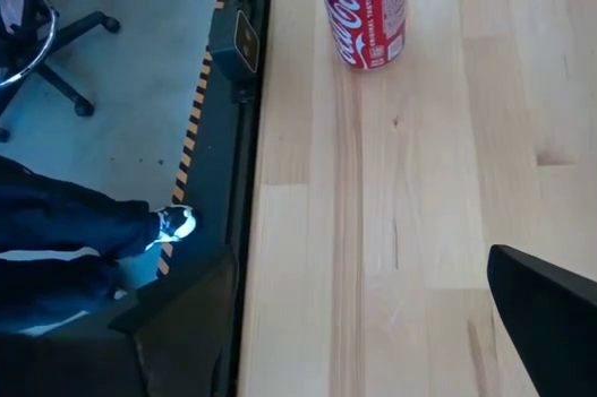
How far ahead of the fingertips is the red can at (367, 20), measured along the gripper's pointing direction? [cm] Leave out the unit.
23

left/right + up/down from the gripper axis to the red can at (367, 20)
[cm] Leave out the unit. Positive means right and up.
(2, 9)

